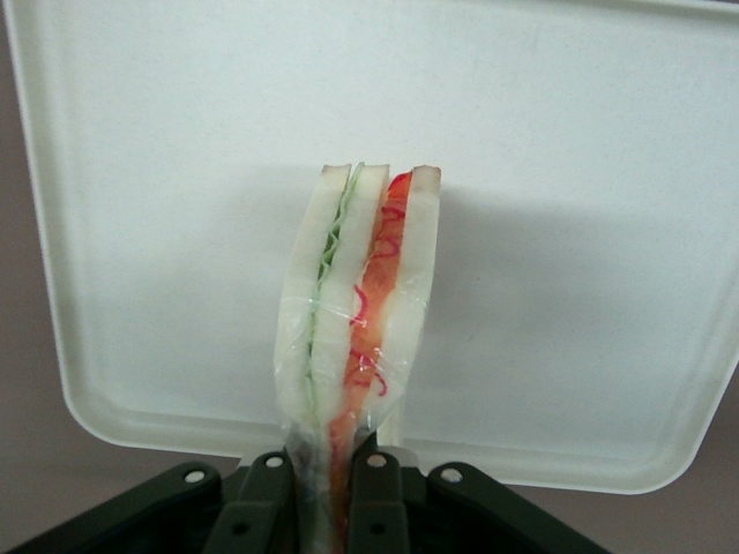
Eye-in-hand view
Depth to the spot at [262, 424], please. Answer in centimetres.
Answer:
Close to 27.9 centimetres.
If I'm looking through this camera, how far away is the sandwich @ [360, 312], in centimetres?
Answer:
Looks like 14.1 centimetres.
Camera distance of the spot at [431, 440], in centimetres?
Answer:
Its depth is about 28.2 centimetres.
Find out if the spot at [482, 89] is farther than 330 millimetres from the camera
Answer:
nope
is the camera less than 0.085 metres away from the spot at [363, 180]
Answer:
nope
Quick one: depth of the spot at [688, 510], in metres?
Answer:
Maybe 0.297 metres.
